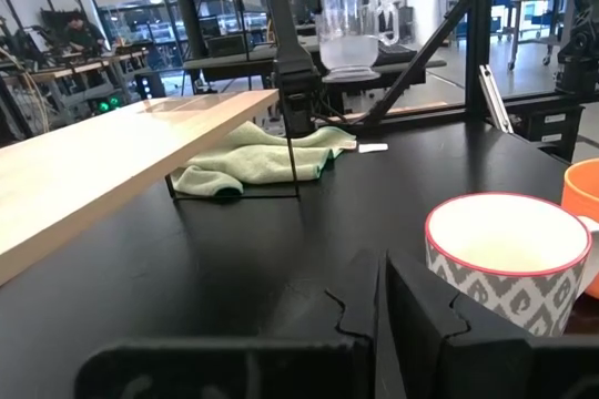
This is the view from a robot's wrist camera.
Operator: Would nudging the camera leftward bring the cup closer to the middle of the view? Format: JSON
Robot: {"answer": "no"}
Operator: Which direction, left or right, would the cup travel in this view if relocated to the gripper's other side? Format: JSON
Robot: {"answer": "left"}
